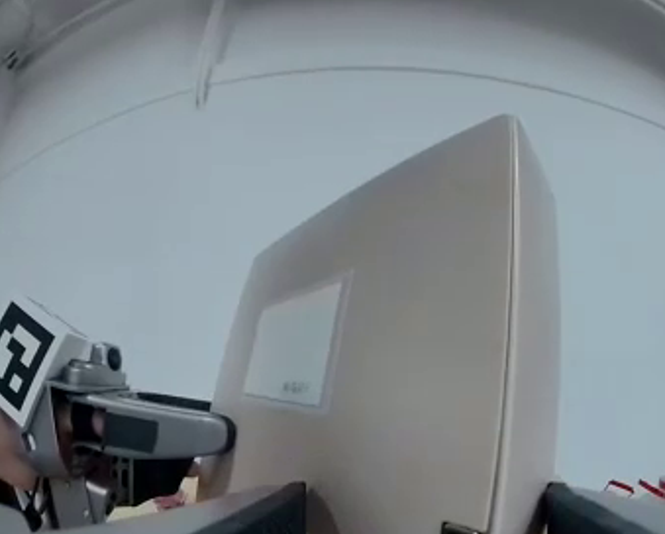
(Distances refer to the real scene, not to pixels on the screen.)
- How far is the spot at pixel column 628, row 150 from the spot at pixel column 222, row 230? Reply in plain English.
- Straight-line distance, the spot at pixel column 628, row 150 to the spot at pixel column 222, row 230: 170.1 centimeters.
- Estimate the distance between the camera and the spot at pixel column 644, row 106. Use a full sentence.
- The spot at pixel column 644, row 106 is at a depth of 95.9 centimeters.
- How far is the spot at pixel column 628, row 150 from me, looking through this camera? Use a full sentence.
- The distance from the camera to the spot at pixel column 628, row 150 is 91.1 centimeters.
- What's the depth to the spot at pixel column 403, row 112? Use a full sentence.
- The range from the camera to the spot at pixel column 403, row 112 is 105.4 centimeters.
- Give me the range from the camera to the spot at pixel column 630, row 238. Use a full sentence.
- Along the camera's viewing axis, the spot at pixel column 630, row 238 is 81.9 centimeters out.
